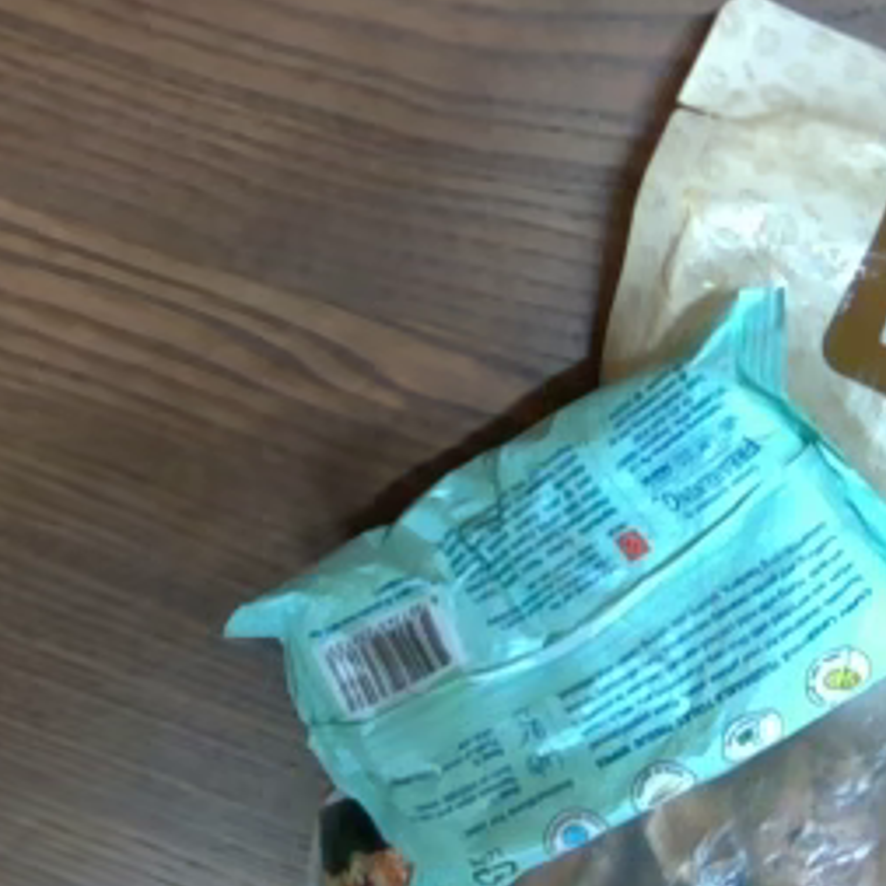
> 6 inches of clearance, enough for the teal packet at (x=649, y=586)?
Yes
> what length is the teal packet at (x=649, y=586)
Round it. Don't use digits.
Five inches
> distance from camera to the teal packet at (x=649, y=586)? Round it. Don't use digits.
Eight inches
